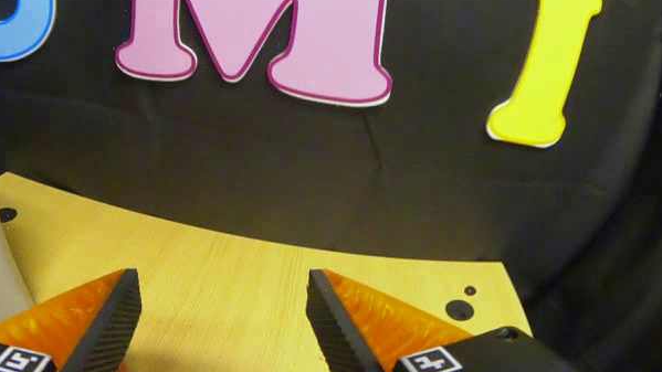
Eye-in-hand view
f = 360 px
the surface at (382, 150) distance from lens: 48 centimeters.
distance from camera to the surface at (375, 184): 52 centimeters.
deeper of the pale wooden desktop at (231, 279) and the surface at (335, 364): The pale wooden desktop at (231, 279).
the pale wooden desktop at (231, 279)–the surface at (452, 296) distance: 38 centimeters.
